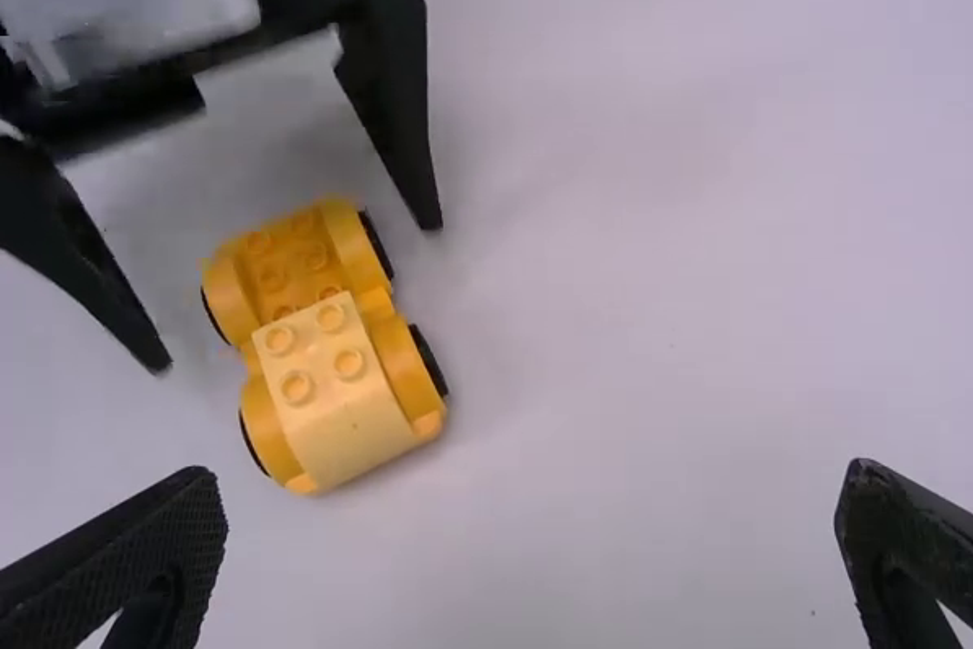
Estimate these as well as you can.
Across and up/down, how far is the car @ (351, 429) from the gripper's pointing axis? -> It's 5.2 centimetres to the left and 5.3 centimetres down.
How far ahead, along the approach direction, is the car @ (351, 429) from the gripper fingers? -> 7.7 centimetres forward.
